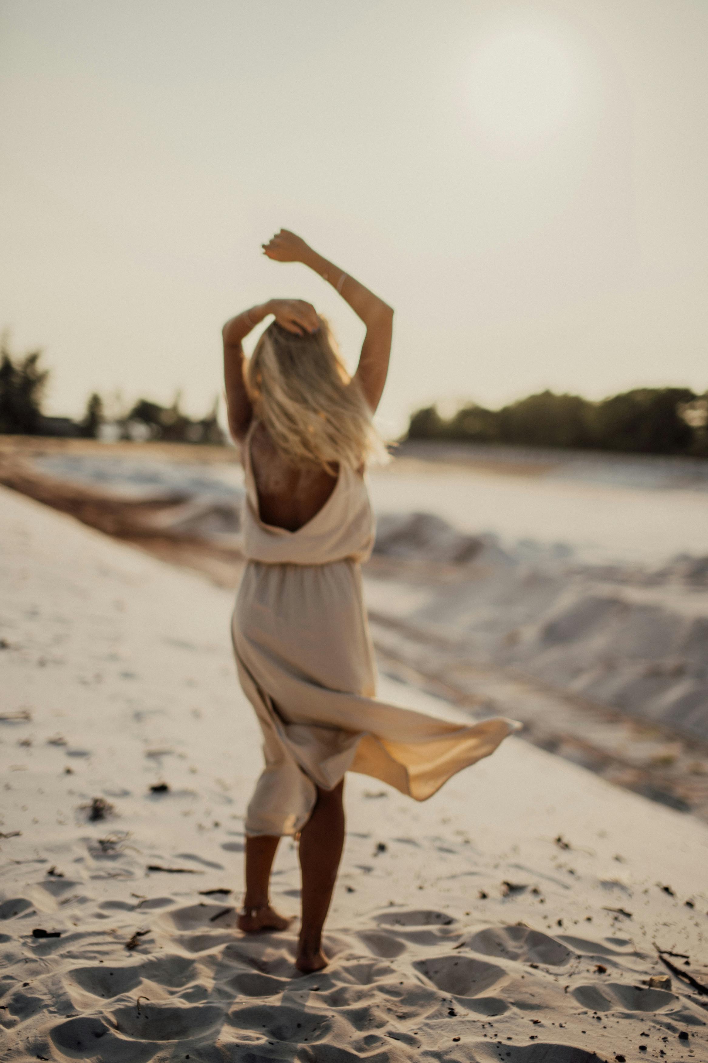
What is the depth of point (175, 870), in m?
2.586
